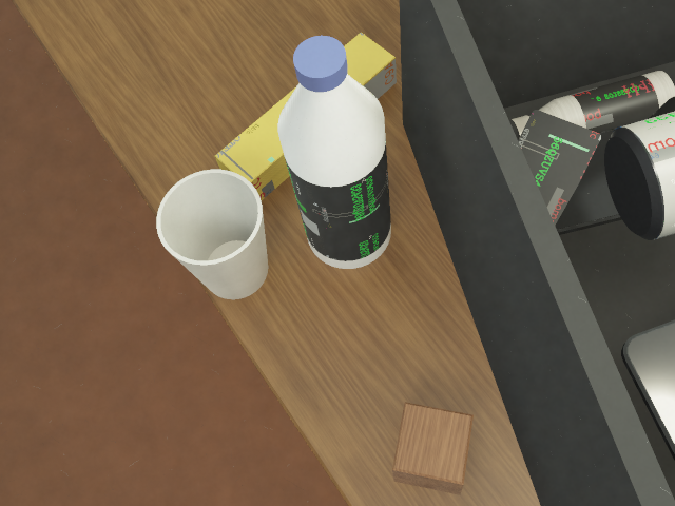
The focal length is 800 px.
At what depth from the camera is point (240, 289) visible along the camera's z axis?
610mm

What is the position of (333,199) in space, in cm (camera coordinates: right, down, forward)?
(-0.2, -3.5, 53.2)

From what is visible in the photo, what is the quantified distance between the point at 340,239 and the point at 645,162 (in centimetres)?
22.9

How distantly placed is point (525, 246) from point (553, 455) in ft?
0.465

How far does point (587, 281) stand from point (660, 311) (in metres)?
0.054

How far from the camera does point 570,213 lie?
0.593 metres

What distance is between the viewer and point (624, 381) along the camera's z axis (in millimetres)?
576

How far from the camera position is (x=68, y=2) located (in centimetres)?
78.5

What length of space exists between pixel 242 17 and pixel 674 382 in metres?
0.511

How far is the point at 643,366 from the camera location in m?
0.438

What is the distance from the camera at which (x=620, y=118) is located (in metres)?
0.626

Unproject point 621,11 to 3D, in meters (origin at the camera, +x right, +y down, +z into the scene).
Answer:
(0.212, -0.180, 0.606)

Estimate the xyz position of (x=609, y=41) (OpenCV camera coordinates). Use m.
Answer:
(0.212, -0.166, 0.636)

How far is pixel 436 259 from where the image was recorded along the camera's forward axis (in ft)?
2.072

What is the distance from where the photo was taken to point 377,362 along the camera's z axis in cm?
60.0

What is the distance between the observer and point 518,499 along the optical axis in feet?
1.807

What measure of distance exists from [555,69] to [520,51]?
1.92 inches

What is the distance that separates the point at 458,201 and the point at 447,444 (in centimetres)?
16.0

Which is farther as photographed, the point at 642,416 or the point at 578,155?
the point at 578,155
